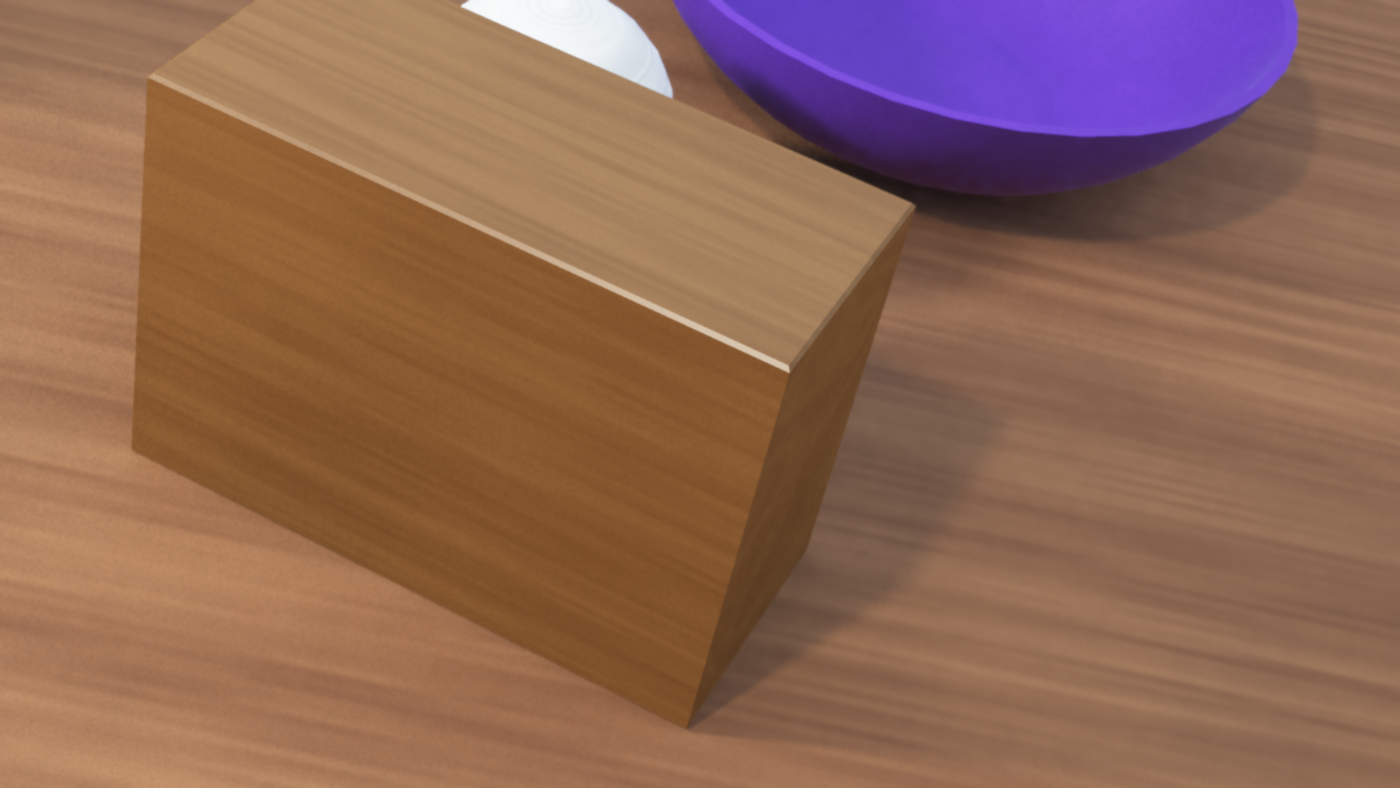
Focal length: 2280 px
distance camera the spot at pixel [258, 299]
approximately 38.7 centimeters
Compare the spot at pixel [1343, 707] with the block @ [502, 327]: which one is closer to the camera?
the block @ [502, 327]
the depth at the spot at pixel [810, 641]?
approximately 42.2 centimeters
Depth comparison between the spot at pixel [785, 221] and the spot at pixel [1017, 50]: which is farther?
the spot at pixel [1017, 50]
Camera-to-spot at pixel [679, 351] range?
approximately 35.3 centimeters
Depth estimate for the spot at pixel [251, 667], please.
approximately 39.2 centimeters
